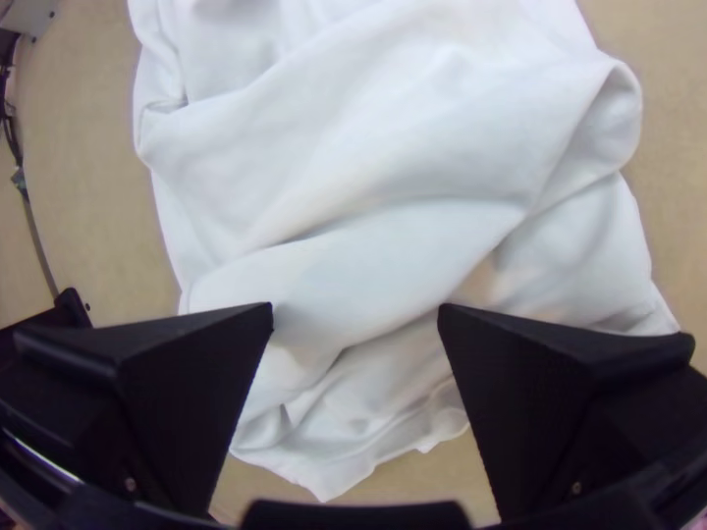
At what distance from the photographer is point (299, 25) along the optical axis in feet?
0.432

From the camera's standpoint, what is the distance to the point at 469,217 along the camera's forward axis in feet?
0.368

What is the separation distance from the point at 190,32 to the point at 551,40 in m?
0.181

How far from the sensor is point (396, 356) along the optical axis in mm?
152

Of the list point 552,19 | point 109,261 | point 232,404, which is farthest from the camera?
point 109,261

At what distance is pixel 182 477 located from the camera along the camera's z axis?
6.0 centimetres

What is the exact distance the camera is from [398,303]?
0.116 m

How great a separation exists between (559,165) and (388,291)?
0.281 feet

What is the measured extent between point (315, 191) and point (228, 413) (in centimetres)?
8.0

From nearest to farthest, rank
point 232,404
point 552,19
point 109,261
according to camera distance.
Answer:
1. point 232,404
2. point 552,19
3. point 109,261

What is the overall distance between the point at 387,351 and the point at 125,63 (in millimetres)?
253

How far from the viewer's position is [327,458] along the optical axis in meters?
0.169

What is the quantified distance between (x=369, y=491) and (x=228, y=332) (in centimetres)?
21.0

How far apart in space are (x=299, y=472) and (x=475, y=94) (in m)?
0.210

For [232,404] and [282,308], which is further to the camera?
[282,308]

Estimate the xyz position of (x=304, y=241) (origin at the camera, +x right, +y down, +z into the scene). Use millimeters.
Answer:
(-18, -8, 124)

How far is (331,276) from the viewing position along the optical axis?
11.9 centimetres

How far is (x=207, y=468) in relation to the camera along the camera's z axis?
7.1 cm

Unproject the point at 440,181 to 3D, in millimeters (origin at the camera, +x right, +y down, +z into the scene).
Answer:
(30, -28, 110)

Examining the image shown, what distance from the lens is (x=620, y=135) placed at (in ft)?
0.349

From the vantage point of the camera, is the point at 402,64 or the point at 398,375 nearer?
the point at 402,64

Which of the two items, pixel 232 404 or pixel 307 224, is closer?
pixel 232 404

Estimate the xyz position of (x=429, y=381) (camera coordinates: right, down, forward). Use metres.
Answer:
(0.037, 0.058, 0.156)
